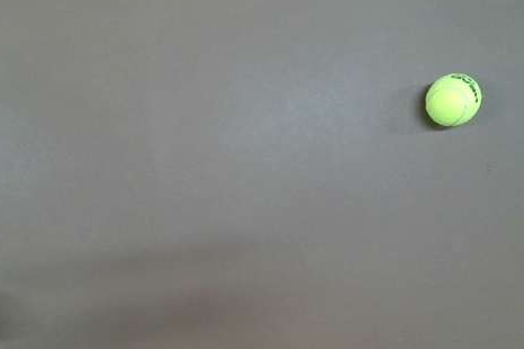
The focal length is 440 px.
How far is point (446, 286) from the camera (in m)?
0.637
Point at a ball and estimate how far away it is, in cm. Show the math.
Pixel: (454, 95)
Endpoints: (453, 73), (453, 125)
Span in the image = 125 - 73 = 52 px
Real span ≈ 6.5 cm
Depth = focal length * real span / span in the image = 440 * 6.5 / 52 = 55.0 cm
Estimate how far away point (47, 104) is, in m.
0.620
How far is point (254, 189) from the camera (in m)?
0.627
